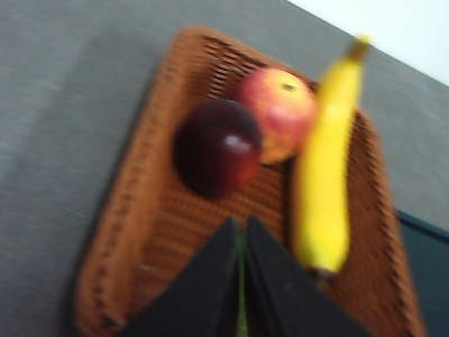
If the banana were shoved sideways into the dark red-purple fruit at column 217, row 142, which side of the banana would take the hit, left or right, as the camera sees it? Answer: left
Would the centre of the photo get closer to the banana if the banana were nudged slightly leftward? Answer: yes
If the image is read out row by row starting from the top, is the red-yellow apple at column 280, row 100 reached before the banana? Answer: yes
